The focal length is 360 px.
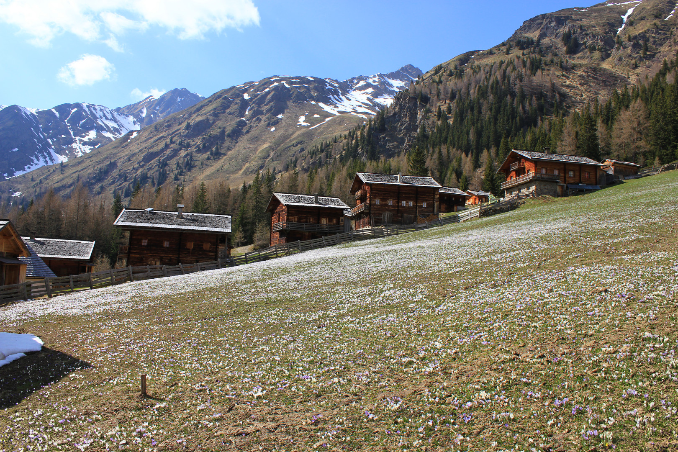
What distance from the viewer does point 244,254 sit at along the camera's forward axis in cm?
5209

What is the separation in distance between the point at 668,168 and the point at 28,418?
89.3 meters

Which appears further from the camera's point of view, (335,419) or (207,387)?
(207,387)

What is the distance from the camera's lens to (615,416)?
276 inches

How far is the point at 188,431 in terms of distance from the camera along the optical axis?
834cm

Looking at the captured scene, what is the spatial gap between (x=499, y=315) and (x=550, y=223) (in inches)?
988

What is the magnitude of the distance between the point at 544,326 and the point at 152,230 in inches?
2163

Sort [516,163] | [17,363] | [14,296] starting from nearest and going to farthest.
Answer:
[17,363]
[14,296]
[516,163]

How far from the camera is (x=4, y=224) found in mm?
32844

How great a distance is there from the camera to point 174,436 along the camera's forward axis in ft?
26.7

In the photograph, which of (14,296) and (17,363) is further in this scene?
(14,296)

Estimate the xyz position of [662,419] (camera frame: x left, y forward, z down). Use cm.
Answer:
(-605, 666, 361)

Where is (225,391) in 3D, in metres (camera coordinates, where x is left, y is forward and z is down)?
(3.23, 10.14, 4.71)

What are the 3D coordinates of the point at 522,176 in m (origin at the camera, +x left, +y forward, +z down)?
(-33.94, 65.75, -9.15)

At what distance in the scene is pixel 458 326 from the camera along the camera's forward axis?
507 inches

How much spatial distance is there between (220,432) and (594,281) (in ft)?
49.8

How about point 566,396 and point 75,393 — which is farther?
point 75,393

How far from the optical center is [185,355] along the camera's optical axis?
13.1 meters

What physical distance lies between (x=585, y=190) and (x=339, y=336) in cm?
6799

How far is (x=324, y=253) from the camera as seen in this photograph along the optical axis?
144 ft

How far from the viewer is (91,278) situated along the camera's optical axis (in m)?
36.8

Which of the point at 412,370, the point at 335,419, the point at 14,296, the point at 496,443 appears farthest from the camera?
the point at 14,296

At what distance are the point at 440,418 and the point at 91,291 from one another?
36240mm
